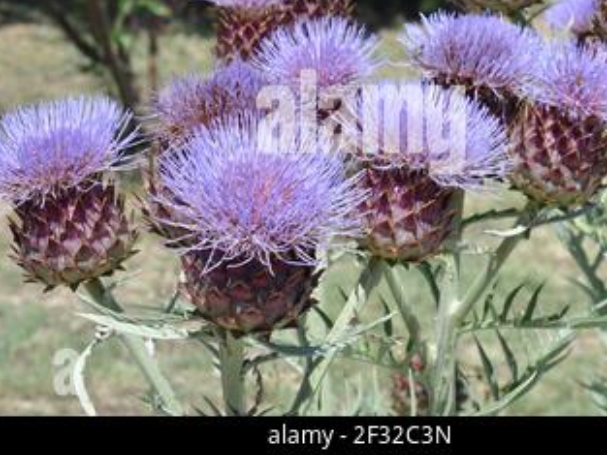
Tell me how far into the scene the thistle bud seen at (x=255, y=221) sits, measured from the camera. Close to 67.1 cm.
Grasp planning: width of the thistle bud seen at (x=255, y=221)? That'd be about 8.1 cm.
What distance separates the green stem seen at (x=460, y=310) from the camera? Estimated at 80.8 cm.
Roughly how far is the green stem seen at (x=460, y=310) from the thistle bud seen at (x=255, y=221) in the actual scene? Just about 16.8 cm.
